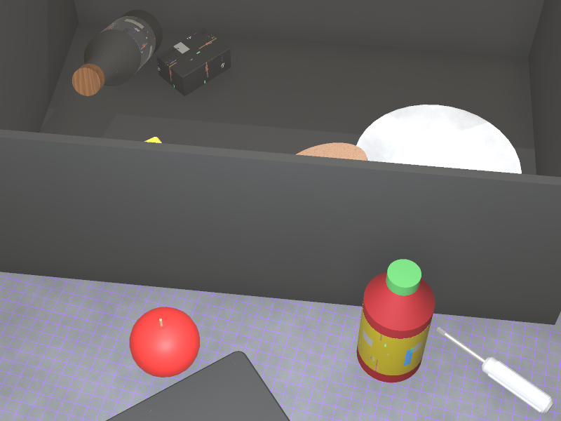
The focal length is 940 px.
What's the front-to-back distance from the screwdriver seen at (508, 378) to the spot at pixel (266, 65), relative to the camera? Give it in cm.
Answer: 28.1 centimetres
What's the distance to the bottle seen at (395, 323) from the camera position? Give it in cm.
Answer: 84.1 centimetres
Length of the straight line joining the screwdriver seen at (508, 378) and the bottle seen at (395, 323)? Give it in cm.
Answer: 14.6 centimetres
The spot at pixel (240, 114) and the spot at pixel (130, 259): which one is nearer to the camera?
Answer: the spot at pixel (130, 259)
